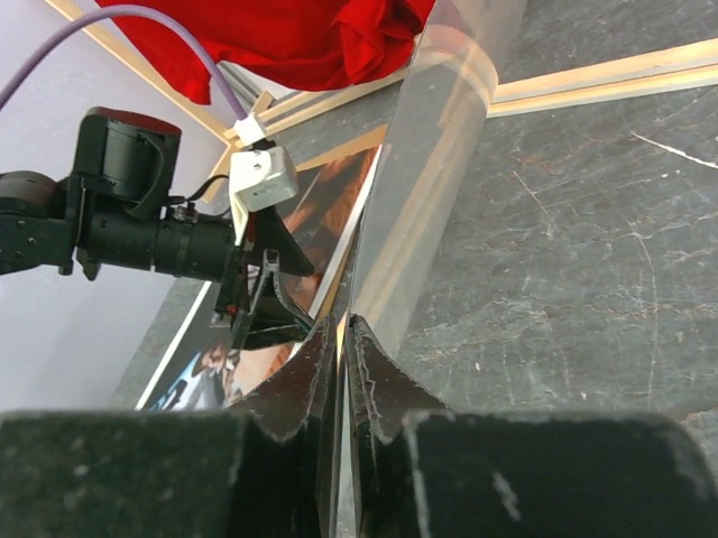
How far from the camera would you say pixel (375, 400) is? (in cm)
8.2

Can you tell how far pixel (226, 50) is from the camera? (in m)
0.555

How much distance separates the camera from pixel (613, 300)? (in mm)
291

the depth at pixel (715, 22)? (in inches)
13.6

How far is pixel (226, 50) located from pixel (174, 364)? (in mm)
404

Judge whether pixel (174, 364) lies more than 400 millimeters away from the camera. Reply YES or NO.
YES

